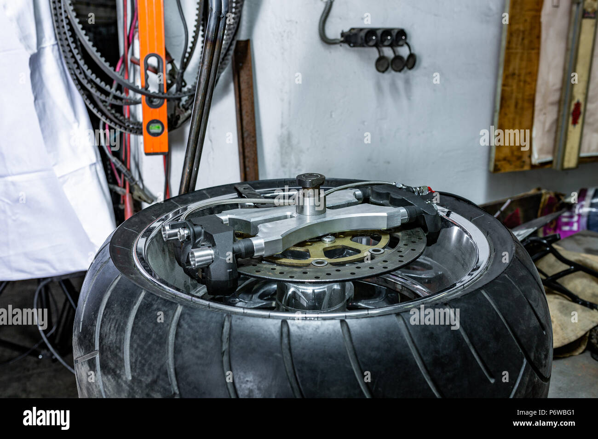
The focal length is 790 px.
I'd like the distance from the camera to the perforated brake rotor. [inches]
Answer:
44.4 inches
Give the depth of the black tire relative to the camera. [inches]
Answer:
38.2 inches
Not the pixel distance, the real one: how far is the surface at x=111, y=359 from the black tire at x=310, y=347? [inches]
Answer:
10.7 inches
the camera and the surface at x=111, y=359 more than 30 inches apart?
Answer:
yes
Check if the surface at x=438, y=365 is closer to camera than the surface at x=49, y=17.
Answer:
yes
